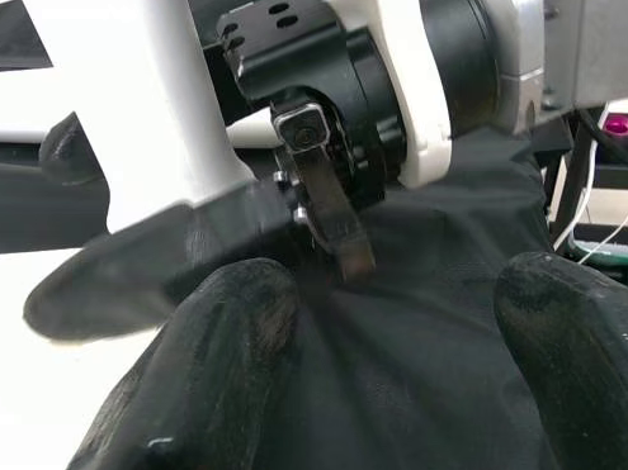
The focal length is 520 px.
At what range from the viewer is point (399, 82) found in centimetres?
12.7

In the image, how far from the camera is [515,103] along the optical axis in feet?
0.469

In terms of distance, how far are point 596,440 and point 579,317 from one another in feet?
0.053

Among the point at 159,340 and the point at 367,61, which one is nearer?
the point at 159,340

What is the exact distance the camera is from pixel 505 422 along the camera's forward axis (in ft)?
0.492

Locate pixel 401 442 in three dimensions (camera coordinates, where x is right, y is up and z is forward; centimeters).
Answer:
(2.6, -6.1, 15.0)

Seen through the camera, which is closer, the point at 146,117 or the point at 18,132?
the point at 146,117

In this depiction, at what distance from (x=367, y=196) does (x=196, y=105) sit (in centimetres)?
5.4

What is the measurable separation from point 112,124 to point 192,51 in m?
0.030

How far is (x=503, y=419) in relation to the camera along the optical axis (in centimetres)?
15.1

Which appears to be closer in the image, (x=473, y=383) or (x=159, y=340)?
(x=159, y=340)

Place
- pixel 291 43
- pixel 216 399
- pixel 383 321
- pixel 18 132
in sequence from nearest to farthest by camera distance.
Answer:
1. pixel 216 399
2. pixel 291 43
3. pixel 383 321
4. pixel 18 132

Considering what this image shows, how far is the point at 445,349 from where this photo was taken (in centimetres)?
17.3

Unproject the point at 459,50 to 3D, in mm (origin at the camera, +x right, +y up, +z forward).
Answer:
(39, 50, 136)

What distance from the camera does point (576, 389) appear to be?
0.221ft

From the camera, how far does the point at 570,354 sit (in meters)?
0.070

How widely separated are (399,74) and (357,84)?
1.1 cm

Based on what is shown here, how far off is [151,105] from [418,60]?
0.072 metres

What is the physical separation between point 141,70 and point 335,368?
0.355 feet

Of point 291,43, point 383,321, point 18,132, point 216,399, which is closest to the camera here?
point 216,399

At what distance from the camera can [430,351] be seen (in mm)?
173

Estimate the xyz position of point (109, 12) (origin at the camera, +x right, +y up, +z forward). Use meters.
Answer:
(-0.052, 0.058, 0.137)

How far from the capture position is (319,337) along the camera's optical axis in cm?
18.4
